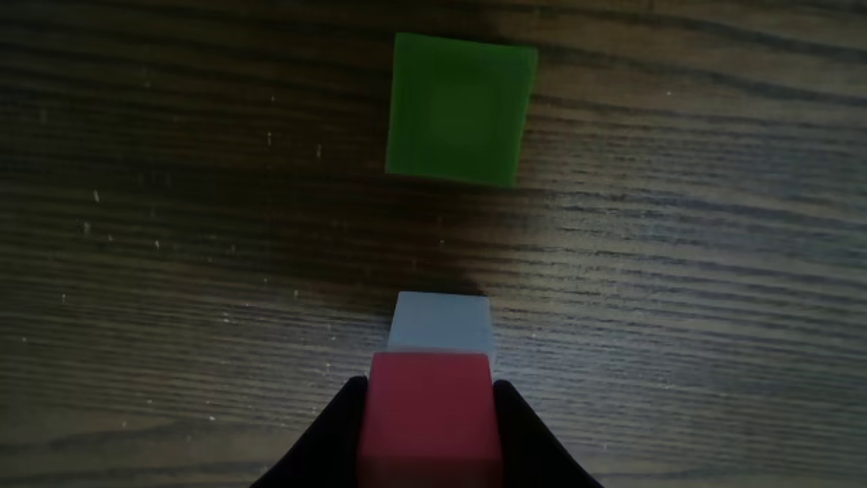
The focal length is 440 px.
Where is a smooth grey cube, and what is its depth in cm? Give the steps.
Position in the image: (443, 326)
Opposite edges: (393, 317), (491, 331)
Apparent span = √((491 − 393)² + (331 − 317)²) = 99 px
True span ≈ 2.6 cm
Distance = focal length × true span / apparent span = 440 × 2.6 / 99 = 11.6 cm
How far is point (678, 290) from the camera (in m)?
0.12
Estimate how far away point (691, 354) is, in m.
0.13
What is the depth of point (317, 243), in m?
0.12
